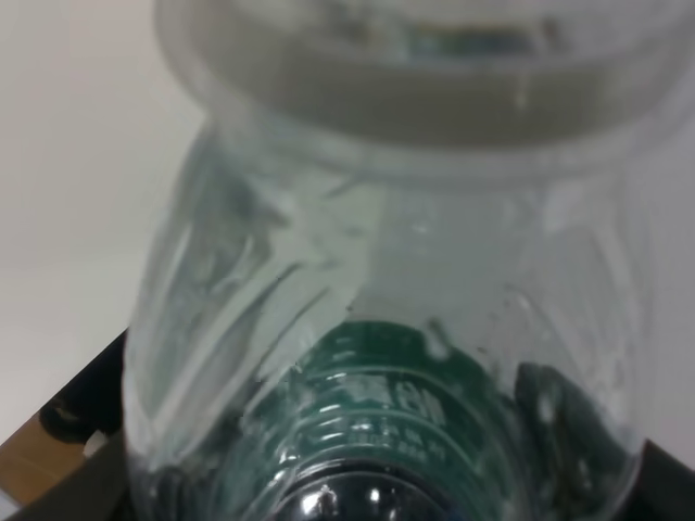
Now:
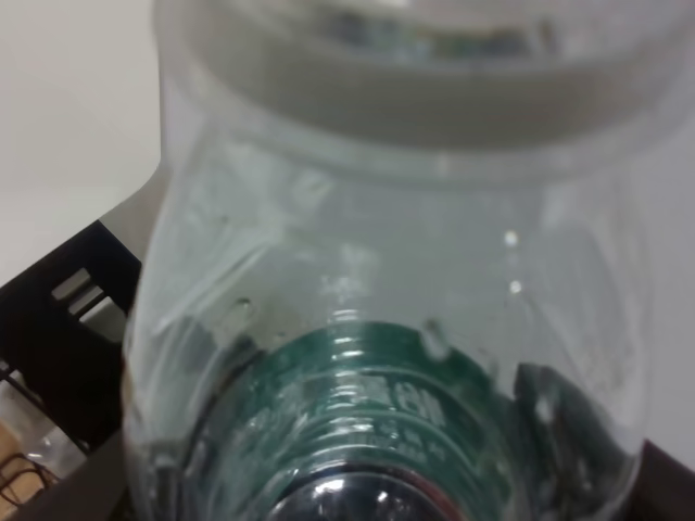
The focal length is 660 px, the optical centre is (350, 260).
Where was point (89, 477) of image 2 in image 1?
on the gripper
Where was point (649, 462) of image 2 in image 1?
on the gripper
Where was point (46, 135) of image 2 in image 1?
[122, 187]
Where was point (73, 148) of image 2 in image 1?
[150, 198]
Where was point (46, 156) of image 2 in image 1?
[125, 209]
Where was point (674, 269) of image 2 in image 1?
out of view
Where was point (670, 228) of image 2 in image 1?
out of view
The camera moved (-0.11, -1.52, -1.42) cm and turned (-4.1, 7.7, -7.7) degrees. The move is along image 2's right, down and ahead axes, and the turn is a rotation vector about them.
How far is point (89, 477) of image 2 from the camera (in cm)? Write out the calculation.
Same point in image 1: it moves with the camera, so can't triangulate
Depth by eye ≈ 9.2 cm
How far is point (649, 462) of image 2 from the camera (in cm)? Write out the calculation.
Same point in image 1: it moves with the camera, so can't triangulate
Depth by eye ≈ 9.6 cm
